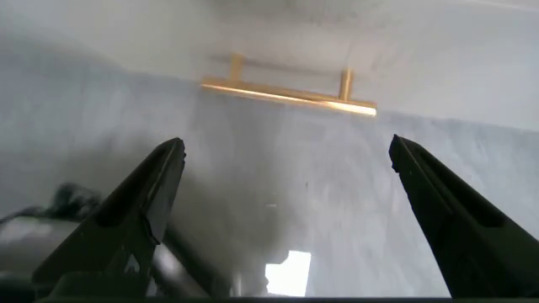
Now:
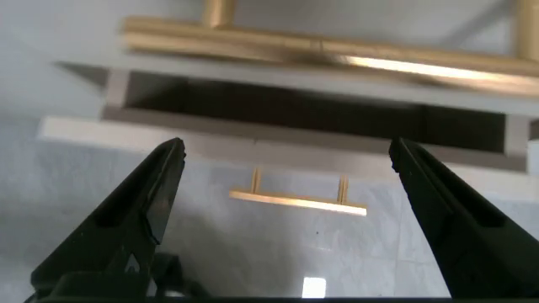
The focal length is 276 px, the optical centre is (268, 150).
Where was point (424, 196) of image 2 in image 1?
on the gripper
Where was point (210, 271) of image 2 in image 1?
[191, 225]
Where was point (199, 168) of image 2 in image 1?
[179, 115]
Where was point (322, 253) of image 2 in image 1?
[312, 207]
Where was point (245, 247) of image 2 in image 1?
[229, 199]
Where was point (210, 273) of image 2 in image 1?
[191, 228]
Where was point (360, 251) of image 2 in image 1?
[351, 205]
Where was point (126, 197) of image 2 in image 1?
on the gripper
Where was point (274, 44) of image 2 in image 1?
moved
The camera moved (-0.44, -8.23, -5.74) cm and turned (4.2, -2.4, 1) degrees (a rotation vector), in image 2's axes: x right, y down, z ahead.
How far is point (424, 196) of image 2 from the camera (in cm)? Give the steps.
Match in image 1: it moves with the camera, so can't triangulate
Depth: about 9.9 cm
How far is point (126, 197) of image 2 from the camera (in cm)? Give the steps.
Match in image 1: it moves with the camera, so can't triangulate
Depth: about 9.1 cm
